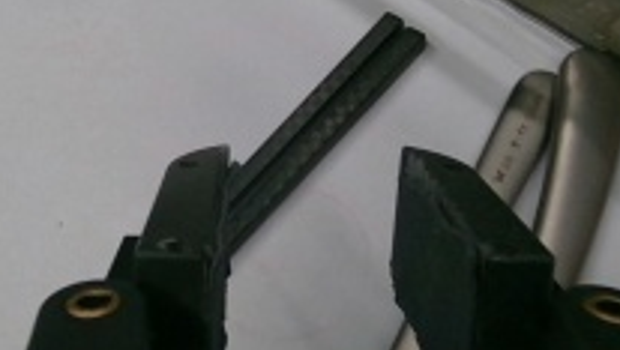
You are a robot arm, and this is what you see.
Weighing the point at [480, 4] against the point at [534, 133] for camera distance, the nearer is the point at [534, 133].
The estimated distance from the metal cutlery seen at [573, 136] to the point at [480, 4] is 5.1 cm.
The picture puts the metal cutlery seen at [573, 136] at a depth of 16.1 cm.
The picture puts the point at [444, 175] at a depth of 9.3 cm.
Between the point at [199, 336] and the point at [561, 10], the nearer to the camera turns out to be the point at [199, 336].
